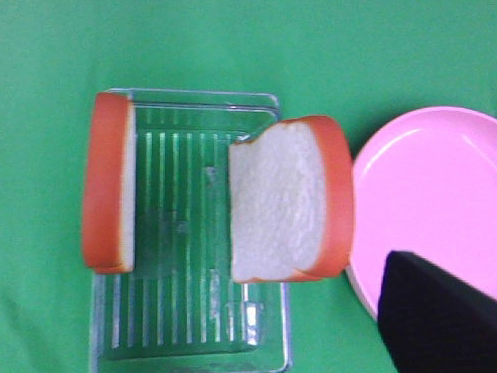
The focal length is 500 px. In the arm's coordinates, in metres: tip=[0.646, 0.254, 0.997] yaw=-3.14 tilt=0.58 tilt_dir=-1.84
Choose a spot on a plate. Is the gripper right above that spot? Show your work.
Plate: pixel (429, 172)
Spot straight below the gripper: (123, 268)
Gap right in the image ≈ 0.268 m
Gap up in the image ≈ 0.081 m
Image right, in the arm's axes = (cos(yaw), sin(yaw)) = (cos(-3.14), sin(-3.14)) = (-1.000, -0.002)
Image up, in the arm's axes = (-sin(yaw), cos(yaw)) = (0.002, -1.000)
Move = gap right × image right + gap up × image up = 0.268 × (-1.000, -0.002) + 0.081 × (0.002, -1.000) = (-0.268, -0.082) m
Goal = tip + move = (0.646, 0.254) + (-0.268, -0.082) = (0.378, 0.172) m
Length of the move = √((-0.268)² + (-0.082)²) = 0.280 m
Lined up (within 0.02 m)? 0.280 ≥ 0.02, so no
